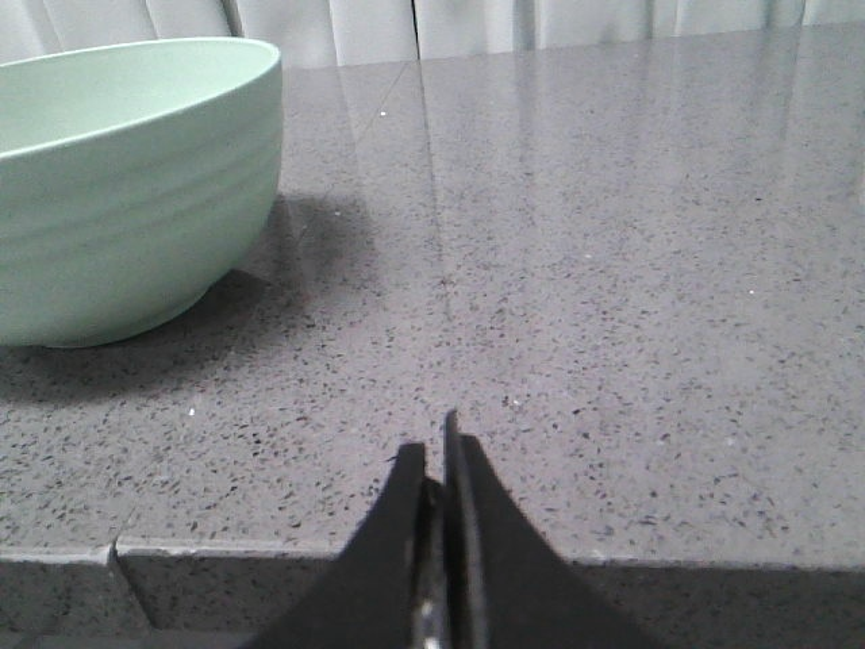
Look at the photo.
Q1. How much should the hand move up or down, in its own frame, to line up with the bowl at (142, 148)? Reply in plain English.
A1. 44 mm up in the wrist view.

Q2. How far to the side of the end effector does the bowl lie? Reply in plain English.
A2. My estimate is 93 mm to the left.

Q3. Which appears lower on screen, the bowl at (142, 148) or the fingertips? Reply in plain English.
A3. The fingertips are lower in the image.

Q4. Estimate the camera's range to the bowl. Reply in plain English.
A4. Close to 210 mm.

